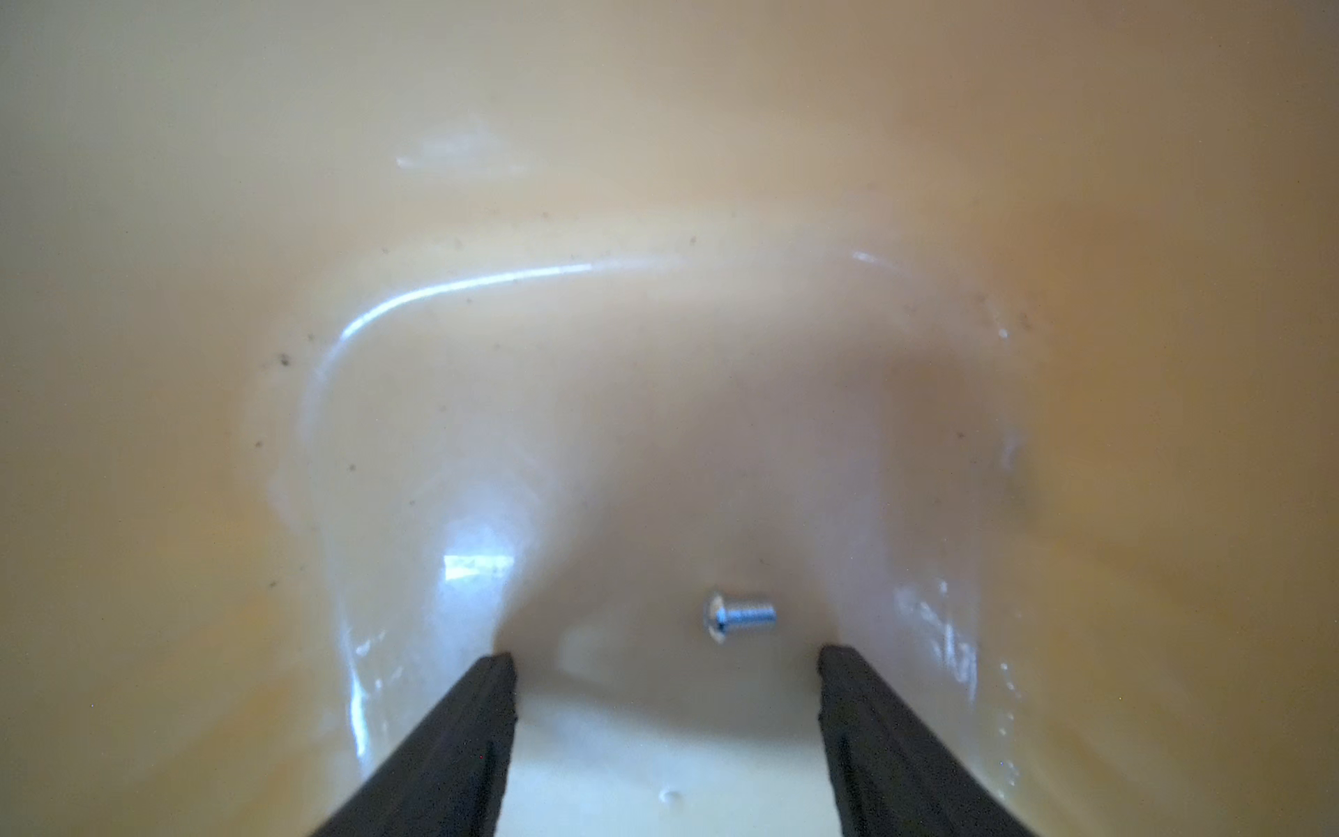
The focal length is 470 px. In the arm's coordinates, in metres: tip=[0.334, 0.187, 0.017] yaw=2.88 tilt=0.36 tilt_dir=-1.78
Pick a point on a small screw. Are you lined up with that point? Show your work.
Small screw: pixel (727, 614)
Where the gripper would land: (665, 664)
Error right in the picture ≈ 0.013 m
Error up in the picture ≈ 0.011 m
Picture right, in the arm's axes = (cos(yaw), sin(yaw)) = (cos(2.88), sin(2.88)) = (-0.966, 0.259)
Picture up, in the arm's axes = (-sin(yaw), cos(yaw)) = (-0.259, -0.966)
Move = error right · picture right + error up · picture up = 0.013 · (-0.966, 0.259) + 0.011 · (-0.259, -0.966) = (-0.015, -0.007) m
New position = tip + move = (0.334, 0.187) + (-0.015, -0.007) = (0.319, 0.180) m
Distance to move = √((-0.015)² + (-0.007)²) = 0.017 m
Lined up (within 0.02 m)? 0.017 < 0.02, so yes
